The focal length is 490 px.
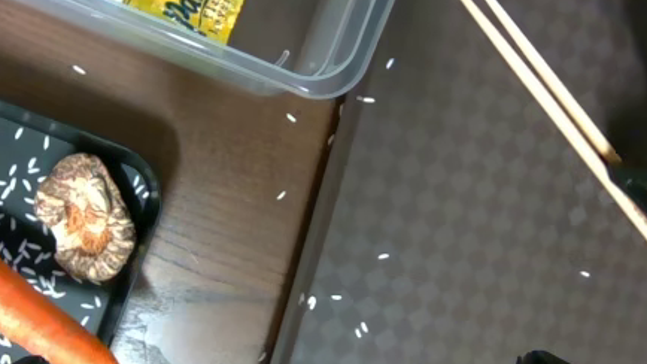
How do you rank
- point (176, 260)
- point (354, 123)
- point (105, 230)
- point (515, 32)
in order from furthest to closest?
point (515, 32) > point (354, 123) > point (176, 260) > point (105, 230)

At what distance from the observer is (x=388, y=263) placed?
0.957 feet

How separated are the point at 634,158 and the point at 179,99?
29.3cm

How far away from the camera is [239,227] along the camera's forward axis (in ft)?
0.89

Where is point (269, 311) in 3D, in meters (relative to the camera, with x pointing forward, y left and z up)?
(0.276, 0.032, -0.075)

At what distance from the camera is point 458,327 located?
0.31 meters

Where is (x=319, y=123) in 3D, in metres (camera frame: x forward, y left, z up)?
(0.278, 0.003, 0.033)

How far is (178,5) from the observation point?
24.1cm

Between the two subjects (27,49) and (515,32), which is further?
(515,32)

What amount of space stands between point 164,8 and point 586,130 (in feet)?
0.87

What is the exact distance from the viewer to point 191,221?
0.26 m

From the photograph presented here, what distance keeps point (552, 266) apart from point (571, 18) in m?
0.16

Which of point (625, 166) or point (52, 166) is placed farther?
point (625, 166)

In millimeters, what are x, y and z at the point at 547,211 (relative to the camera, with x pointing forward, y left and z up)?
(319, -142, -19)

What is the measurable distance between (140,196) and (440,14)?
199 millimetres

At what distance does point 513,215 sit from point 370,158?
0.10 metres

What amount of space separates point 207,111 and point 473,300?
0.652ft

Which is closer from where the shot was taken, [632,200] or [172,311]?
[172,311]

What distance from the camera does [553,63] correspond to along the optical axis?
1.032 feet

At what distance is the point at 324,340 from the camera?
284 mm

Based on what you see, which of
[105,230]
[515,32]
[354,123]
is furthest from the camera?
[515,32]

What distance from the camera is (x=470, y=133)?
302 mm

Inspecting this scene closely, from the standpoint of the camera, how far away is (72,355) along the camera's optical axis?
0.20m
